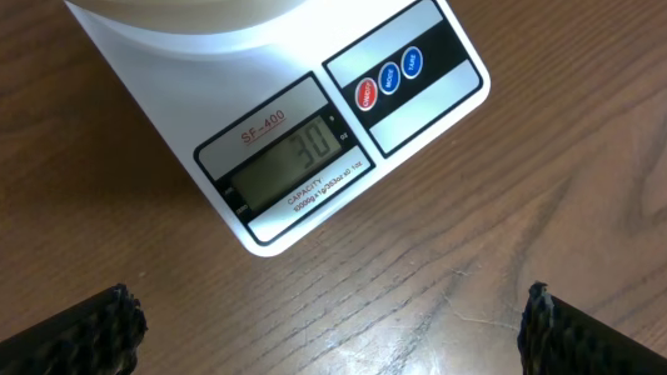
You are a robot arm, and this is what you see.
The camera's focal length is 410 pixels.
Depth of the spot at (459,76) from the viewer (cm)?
roughly 20.5 centimeters

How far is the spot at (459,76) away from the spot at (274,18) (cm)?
roughly 10.5 centimeters

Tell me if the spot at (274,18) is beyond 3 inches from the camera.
yep

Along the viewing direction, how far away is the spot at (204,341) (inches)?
roughly 7.9 inches

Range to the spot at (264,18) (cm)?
roughly 13.8 centimeters

